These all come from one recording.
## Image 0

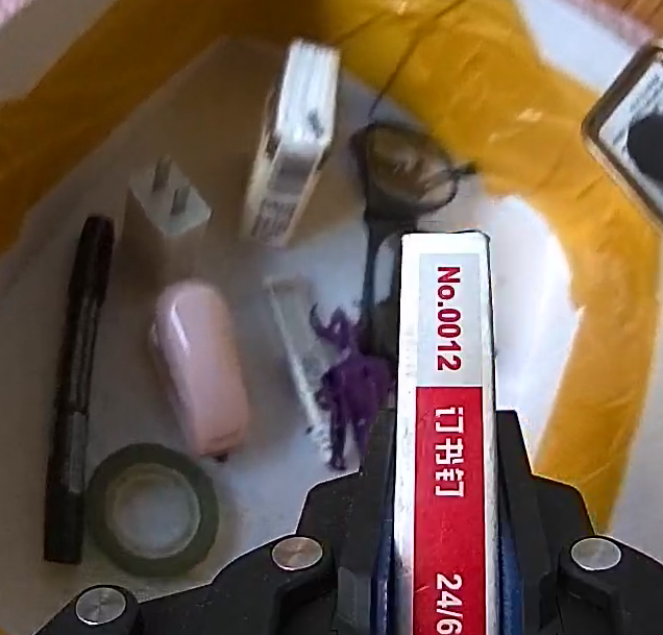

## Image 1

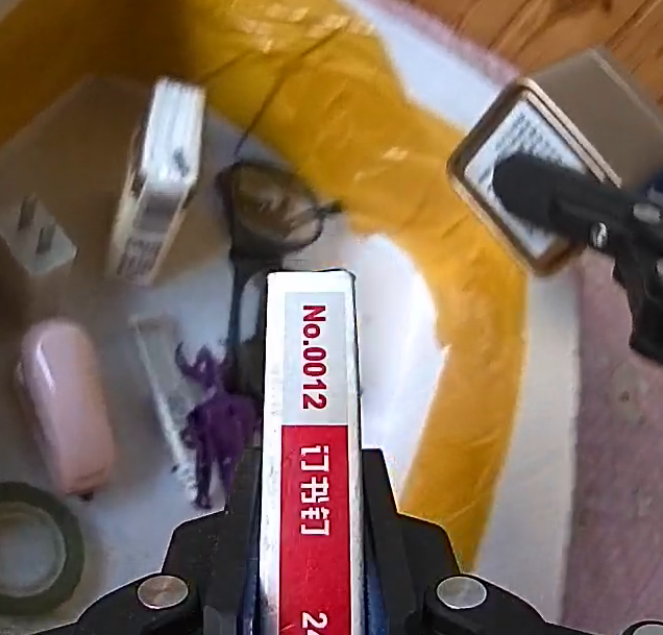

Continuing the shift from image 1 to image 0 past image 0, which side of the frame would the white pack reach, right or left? Right
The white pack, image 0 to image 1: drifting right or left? Left
